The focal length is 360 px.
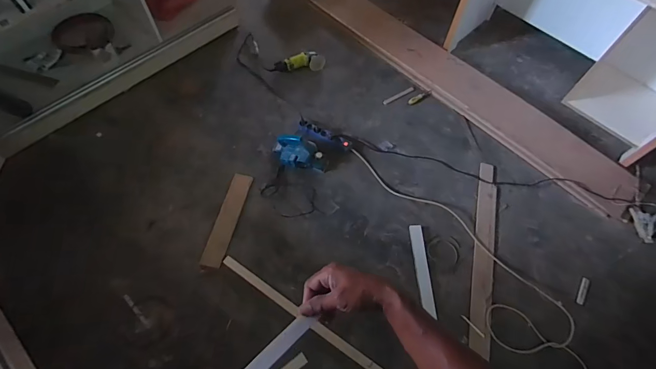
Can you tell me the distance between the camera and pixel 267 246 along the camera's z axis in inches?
64.20

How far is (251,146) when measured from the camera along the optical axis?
6.033 feet

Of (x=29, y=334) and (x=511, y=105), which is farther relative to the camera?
(x=511, y=105)

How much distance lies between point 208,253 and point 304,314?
115.0 cm

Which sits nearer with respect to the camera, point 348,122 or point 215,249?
point 215,249

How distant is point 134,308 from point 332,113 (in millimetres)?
1287

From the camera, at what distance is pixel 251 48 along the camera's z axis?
7.054 feet

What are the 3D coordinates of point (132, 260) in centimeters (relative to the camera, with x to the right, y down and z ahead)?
(-84.2, 33.0, 157.3)

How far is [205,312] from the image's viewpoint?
1482 millimetres

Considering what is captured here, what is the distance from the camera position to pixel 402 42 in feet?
7.36

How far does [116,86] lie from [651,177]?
294.4cm

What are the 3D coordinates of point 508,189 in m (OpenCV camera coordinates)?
(0.889, 0.024, 1.796)

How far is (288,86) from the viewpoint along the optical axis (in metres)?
2.04

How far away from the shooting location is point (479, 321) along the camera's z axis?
152.9 centimetres

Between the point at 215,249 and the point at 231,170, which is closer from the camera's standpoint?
the point at 215,249

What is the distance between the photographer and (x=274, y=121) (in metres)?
1.89

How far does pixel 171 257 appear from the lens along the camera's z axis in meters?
1.57

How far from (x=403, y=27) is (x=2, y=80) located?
7.258ft

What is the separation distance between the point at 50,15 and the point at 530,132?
2.44 m

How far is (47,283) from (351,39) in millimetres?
2000

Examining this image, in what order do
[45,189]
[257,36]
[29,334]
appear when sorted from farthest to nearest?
[257,36] > [45,189] > [29,334]

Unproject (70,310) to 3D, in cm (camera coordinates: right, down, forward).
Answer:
(-104.0, 51.0, 147.5)

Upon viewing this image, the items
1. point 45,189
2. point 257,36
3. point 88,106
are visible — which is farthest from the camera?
point 257,36
